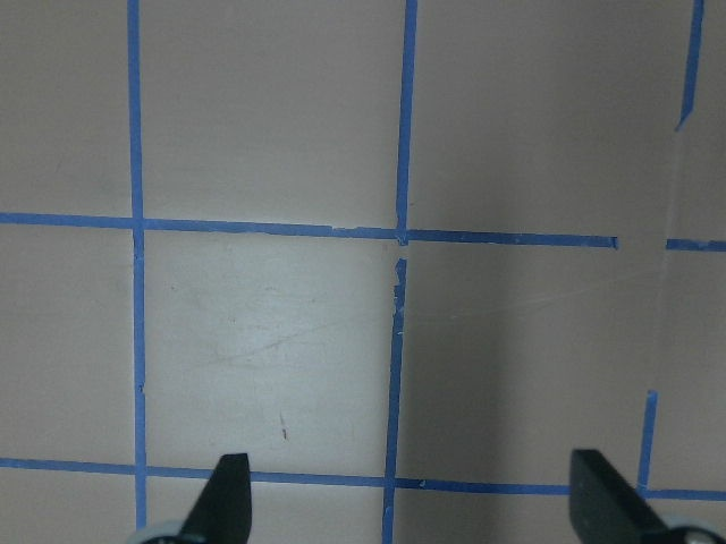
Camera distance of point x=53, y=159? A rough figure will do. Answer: Approx. 19in
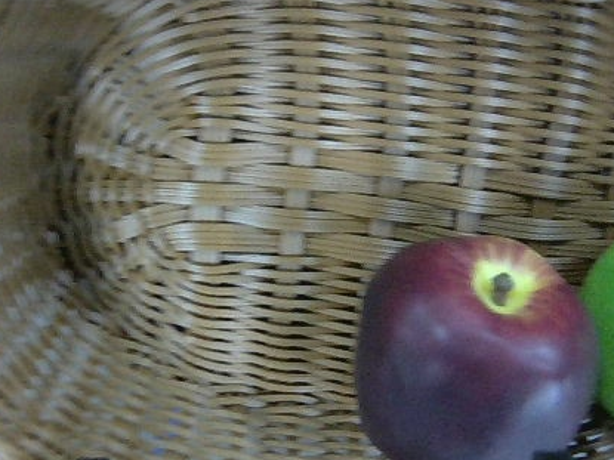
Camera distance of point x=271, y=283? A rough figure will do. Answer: Approx. 10in
